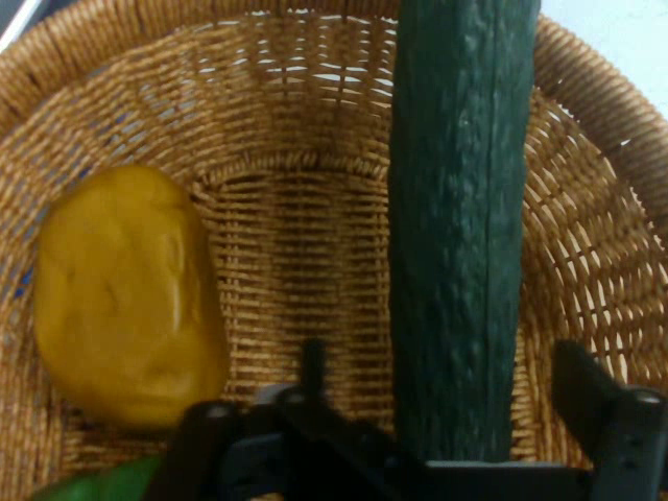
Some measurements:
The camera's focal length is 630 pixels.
Question: In terms of depth, which comes first from the camera: the yellow vegetable or point <14, 342>? Tell me briefly.
Answer: Should be the yellow vegetable.

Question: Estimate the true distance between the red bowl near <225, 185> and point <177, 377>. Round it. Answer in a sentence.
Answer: I can't tell, because I don't see any red bowl.

Question: How far away from the viewer does point <463, 323> sit? A rough figure will do. Tell me briefly.
Answer: Depth: 174 millimeters.

Question: Give a pixel on a cucumber, and its distance along the optical axis in millimetres.
Answer: <459, 208>, 171 millimeters

